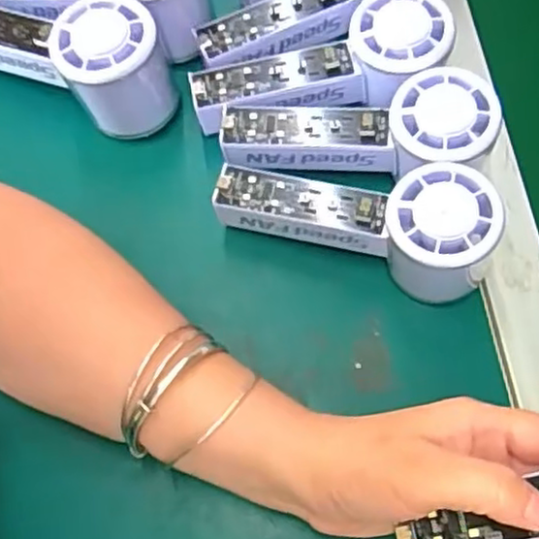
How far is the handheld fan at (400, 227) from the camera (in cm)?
36.9
